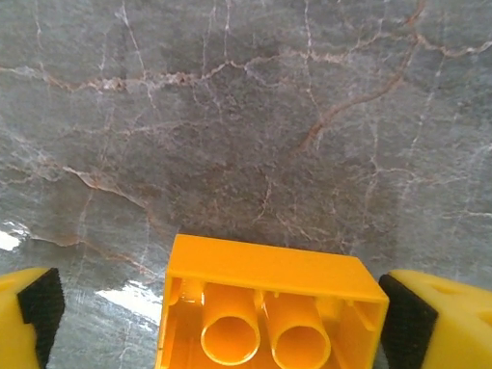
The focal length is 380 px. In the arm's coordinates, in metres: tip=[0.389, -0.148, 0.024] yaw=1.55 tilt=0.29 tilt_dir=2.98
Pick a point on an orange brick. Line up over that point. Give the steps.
Orange brick: pixel (272, 296)
Spot straight below the gripper: (219, 287)
Error right in the picture ≈ 0.013 m
Error up in the picture ≈ 0.001 m
Picture right, in the arm's axes = (cos(yaw), sin(yaw)) = (cos(1.55), sin(1.55)) = (0.021, 1.000)
Picture up, in the arm's axes = (-sin(yaw), cos(yaw)) = (-1.000, 0.021)
Move = error right · picture right + error up · picture up = 0.013 · (0.021, 1.000) + 0.001 · (-1.000, 0.021) = (-0.001, 0.013) m
Goal = tip + move = (0.389, -0.148) + (-0.001, 0.013) = (0.388, -0.135) m
Length of the move = √((-0.001)² + 0.013²) = 0.013 m
Lined up already (within 0.02 m)? 0.013 < 0.02, so yes
